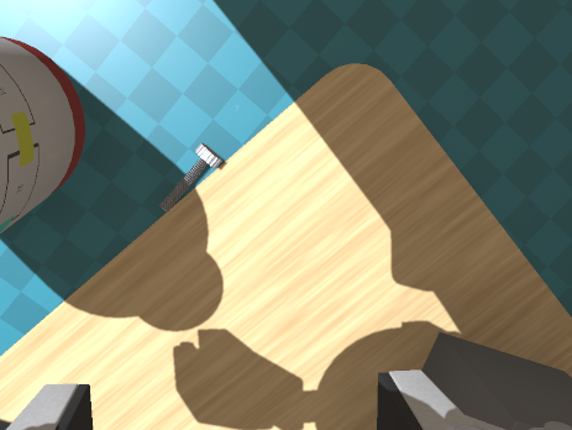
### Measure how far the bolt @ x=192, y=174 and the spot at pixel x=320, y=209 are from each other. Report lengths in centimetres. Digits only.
5

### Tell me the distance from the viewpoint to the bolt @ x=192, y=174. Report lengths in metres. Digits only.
0.19

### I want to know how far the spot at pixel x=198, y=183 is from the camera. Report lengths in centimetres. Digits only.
19

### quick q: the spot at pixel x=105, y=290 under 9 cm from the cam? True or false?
false

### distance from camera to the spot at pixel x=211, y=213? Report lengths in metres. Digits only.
0.20

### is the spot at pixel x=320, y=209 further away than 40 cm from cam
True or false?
false

